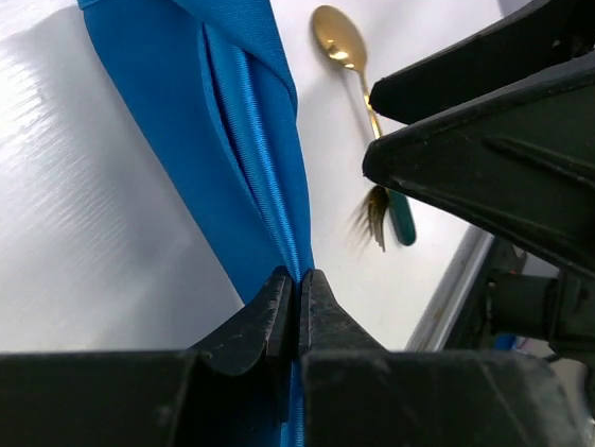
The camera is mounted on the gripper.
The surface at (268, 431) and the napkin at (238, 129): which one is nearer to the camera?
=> surface at (268, 431)
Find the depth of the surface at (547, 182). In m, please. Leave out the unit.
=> 0.109
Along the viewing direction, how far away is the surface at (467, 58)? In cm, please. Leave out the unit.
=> 16.5
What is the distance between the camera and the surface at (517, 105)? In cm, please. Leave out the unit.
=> 10.3
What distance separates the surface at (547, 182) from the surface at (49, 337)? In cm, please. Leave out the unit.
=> 18.8
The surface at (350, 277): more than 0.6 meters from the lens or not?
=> No
